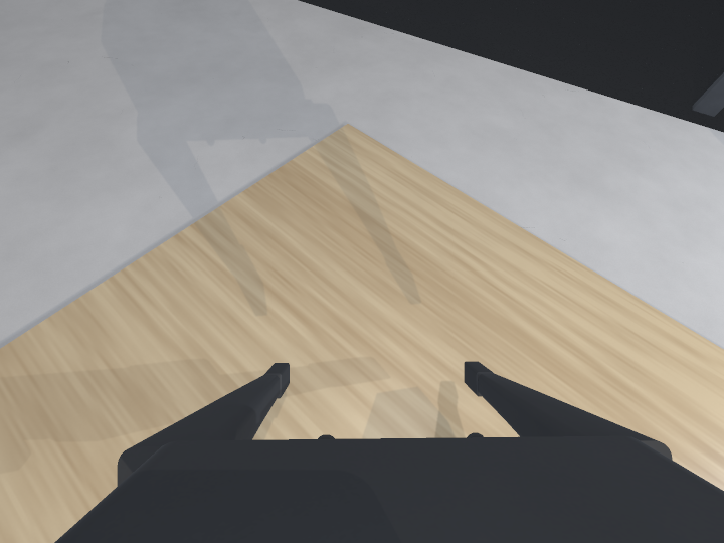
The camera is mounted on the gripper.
The depth gap between point <429, 296> and the farther point <625, 221> is 4.8 cm.
Point <53, 278> appears at a camera distance of 21.4 cm.
Measured in 3D, the distance from point <619, 58> to point <32, 300> is 271.3 cm.
Seen from the camera, point <294, 159> lies at a depth of 27.9 cm.
The distance from the camera to point <619, 58> is 192.4 cm.
The direct distance between point <53, 278> and point <429, 296> works out to 24.2 cm.
The camera's distance to point <32, 300> comes out to 20.5 cm.
The distance of point <294, 159> from point <625, 221> is about 27.3 cm.
